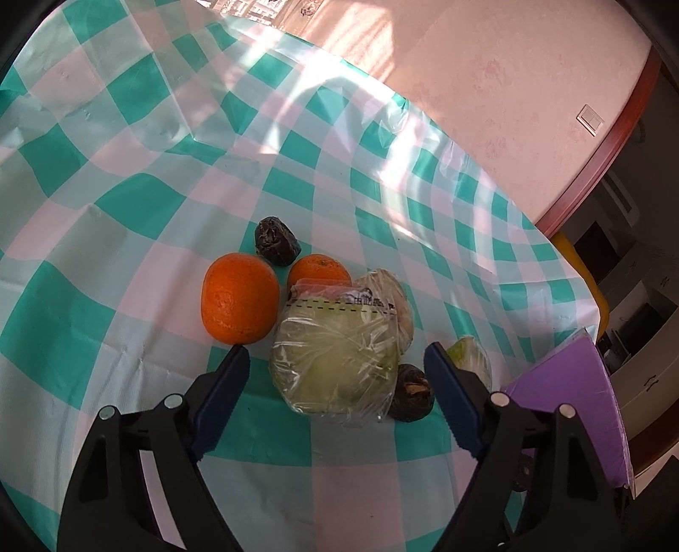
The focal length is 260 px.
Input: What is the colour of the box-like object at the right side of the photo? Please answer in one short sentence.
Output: The box-like object is purple.
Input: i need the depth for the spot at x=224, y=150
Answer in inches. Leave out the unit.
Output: 9.8
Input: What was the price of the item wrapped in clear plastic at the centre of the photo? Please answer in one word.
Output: Unknown
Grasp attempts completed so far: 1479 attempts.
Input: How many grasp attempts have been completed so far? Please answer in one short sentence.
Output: A total of 1479 grasp attempts have been completed so far.
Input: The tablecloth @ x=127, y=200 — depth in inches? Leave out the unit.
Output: 5.2
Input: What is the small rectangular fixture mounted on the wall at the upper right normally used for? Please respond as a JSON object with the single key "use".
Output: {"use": "switching lights on and off"}
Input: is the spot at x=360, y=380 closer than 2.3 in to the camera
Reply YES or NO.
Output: NO
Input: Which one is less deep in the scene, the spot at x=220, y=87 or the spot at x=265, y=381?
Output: spot at x=265, y=381
